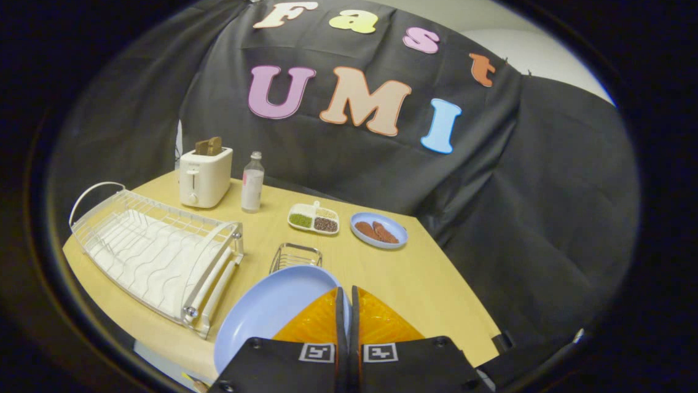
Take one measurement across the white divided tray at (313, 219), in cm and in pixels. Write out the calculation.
Physical span ~ 16.7 cm
Edges: (289, 211), (339, 222)
Span in the image = sqrt((339 - 289)**2 + (222 - 211)**2) = 51 px
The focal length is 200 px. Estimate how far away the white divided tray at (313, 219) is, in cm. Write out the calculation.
Distance from the camera = focal length * physical span / span in the image = 200 * 16.7 / 51 = 65.5 cm
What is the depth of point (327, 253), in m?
0.50
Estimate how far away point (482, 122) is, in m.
0.77
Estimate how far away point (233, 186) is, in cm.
69.9
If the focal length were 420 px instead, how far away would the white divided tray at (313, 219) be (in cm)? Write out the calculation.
Distance from the camera = focal length * physical span / span in the image = 420 * 16.7 / 51 = 137.5 cm
